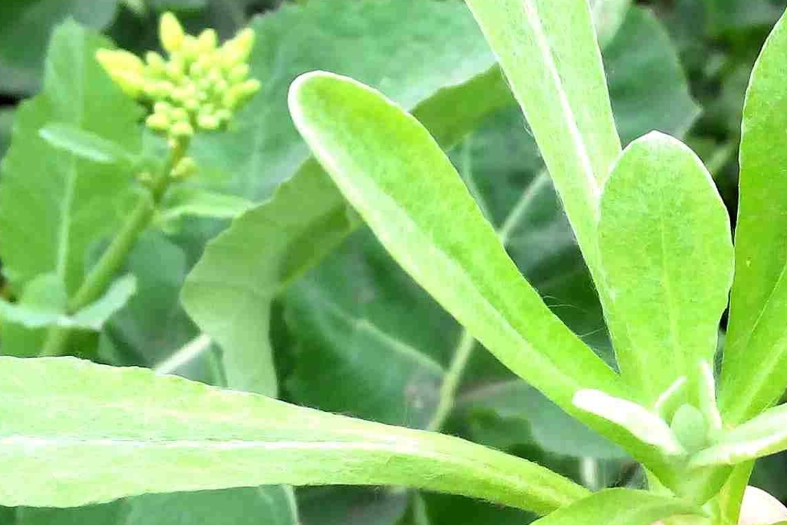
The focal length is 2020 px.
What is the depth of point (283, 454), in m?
0.252
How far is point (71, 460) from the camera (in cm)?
24.2
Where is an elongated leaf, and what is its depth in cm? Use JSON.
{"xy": [144, 441], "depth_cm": 24.8}
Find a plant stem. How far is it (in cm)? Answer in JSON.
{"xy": [117, 249], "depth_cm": 33.4}
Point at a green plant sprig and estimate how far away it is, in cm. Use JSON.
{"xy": [666, 324], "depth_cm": 27.0}
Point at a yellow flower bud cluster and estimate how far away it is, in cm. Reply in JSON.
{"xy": [185, 78], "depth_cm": 32.6}
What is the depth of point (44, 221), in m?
0.371
